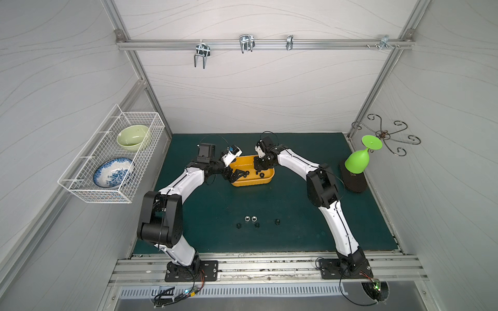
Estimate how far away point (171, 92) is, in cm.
101.7
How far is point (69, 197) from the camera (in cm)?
54.7
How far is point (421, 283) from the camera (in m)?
0.73
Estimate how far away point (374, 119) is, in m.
0.85
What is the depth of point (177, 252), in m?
0.54
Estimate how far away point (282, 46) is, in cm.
81.1
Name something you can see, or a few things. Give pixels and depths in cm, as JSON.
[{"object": "metal double hook", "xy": [202, 49], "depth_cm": 79.7}, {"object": "metal bracket hook", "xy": [385, 42], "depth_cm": 78.0}, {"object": "black cylinder stand", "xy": [360, 182], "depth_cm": 99.8}, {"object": "green ceramic bowl", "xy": [130, 138], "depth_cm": 73.2}, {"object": "white wire basket", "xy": [112, 165], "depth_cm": 64.9}, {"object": "aluminium base rail", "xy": [235, 268], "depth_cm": 76.4}]
